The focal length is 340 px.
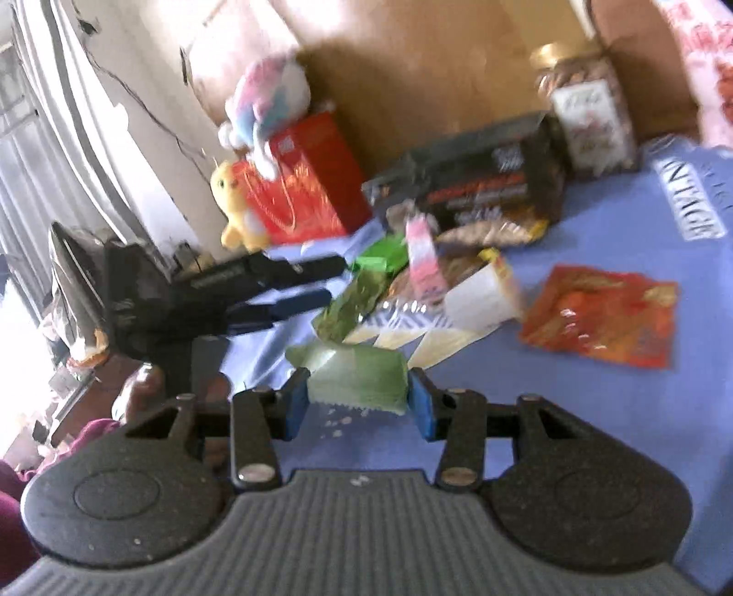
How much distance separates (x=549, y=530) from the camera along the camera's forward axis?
1.46 inches

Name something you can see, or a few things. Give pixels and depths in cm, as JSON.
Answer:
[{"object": "white cup-shaped pack", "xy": [481, 298], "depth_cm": 19.2}, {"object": "red-orange packet", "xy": [600, 317], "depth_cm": 15.1}, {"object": "blue cloth", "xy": [596, 413], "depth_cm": 12.2}, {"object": "pale green snack packet", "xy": [355, 377], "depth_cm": 14.0}]

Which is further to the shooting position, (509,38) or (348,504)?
(509,38)

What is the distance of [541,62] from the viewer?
261mm

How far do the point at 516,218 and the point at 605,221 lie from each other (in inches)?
3.33

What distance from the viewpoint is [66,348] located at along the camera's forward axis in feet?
2.497

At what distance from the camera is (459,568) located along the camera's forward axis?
3.4cm

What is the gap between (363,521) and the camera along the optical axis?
4.5 centimetres

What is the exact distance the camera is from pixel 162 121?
0.728 metres

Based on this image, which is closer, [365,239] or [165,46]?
[365,239]

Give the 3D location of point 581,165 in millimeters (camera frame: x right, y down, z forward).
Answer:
(241, -137, 288)

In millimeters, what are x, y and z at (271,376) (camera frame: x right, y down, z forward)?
(-79, 76, 302)

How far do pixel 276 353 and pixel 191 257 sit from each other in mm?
630

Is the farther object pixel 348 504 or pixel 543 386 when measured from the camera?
pixel 543 386

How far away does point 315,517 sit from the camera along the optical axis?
0.149ft

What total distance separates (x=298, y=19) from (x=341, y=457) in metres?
0.605

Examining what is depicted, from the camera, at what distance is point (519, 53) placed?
1.043ft

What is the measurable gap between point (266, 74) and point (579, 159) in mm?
443
